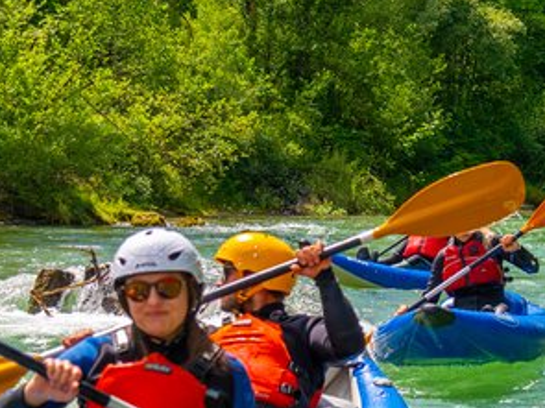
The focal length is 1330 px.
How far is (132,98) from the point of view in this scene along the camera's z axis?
23550mm

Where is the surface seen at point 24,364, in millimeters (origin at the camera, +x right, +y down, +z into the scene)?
(-649, 431, 3688)

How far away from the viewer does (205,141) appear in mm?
24076

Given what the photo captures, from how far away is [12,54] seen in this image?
21190mm

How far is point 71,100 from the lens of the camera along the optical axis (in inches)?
820

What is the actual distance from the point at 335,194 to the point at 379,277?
14.3 meters

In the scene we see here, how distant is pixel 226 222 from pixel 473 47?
1107 cm

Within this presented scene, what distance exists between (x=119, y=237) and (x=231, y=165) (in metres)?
6.70

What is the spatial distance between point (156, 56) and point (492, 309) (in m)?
16.1

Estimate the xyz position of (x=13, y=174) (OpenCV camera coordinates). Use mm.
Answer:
(-3689, -408, 20328)

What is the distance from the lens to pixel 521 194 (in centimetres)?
584

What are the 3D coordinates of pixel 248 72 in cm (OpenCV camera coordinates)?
(-44, -260, 2711)

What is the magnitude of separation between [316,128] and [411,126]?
10.7 feet

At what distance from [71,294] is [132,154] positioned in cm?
1185

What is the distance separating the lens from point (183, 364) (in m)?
3.98

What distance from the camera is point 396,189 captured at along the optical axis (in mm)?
29043

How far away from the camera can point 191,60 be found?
26027mm

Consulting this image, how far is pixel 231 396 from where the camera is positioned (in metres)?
4.01
